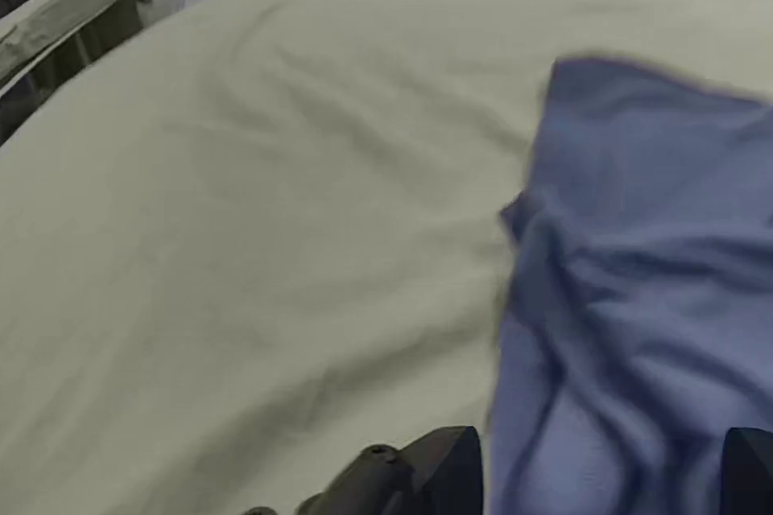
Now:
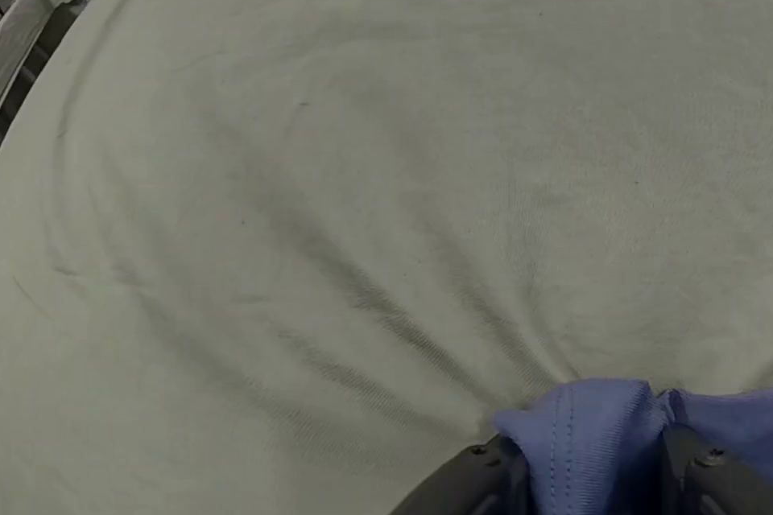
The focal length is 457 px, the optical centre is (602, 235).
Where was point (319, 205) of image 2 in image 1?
[503, 120]
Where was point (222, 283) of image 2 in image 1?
[437, 137]
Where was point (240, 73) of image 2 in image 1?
[431, 67]
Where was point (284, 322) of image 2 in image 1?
[484, 152]
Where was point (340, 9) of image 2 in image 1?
[496, 57]
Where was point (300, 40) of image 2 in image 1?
[473, 64]
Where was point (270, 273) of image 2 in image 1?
[474, 137]
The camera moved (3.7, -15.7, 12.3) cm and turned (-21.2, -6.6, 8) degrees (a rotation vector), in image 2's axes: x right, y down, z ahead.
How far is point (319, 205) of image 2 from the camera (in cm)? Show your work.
In image 1: (503, 120)
Lens distortion: too large to triangulate
Depth ≈ 12.3 cm
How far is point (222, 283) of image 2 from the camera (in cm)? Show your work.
In image 1: (437, 137)
Lens distortion: too large to triangulate
Depth ≈ 11.4 cm
